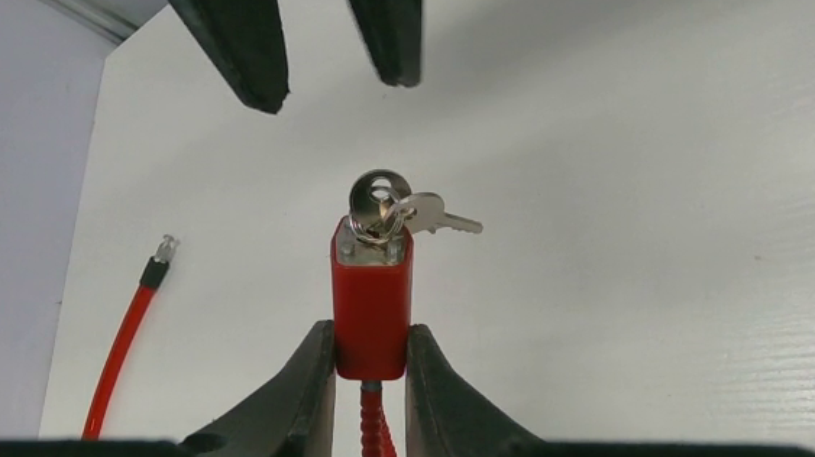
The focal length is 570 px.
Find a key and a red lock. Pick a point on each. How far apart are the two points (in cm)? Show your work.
Key: pixel (424, 213), depth: about 13.0 cm
Red lock: pixel (372, 274), depth: about 12.0 cm
Offset in the image plane: about 1.8 cm
Depth offset = 13.0 - 12.0 = 1.0 cm
Straight-line distance = sqrt(offset in the image plane^2 + depth offset^2) = sqrt(1.8^2 + 1.0^2) = 2.1 cm
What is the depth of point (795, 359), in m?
0.20
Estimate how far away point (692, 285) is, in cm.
22.7
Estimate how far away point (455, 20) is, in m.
0.35
